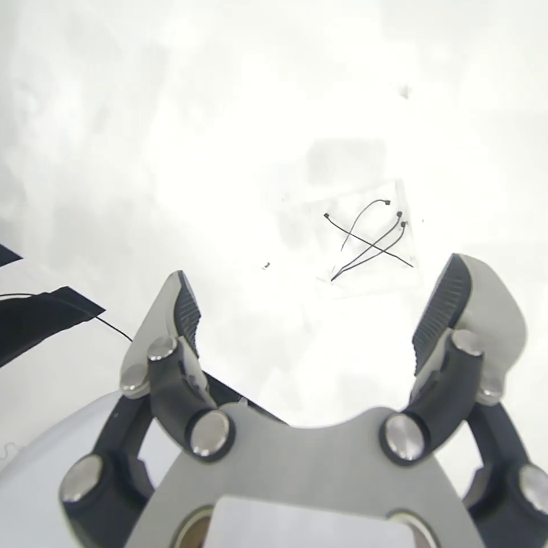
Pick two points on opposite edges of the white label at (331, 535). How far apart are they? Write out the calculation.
Real size: about 3.4 cm
Endpoints: (207, 535), (412, 535)
Apparent size = 412 - 207 = 205 px
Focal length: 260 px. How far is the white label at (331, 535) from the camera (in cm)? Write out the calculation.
Depth = focal length * real size / apparent size = 260 * 3.4 / 205 = 4.3 cm
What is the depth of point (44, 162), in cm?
31.5
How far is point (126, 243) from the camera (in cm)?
32.3
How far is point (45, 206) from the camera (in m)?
0.337
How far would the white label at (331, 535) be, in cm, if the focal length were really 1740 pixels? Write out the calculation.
Depth = focal length * real size / apparent size = 1740 * 3.4 / 205 = 28.9 cm
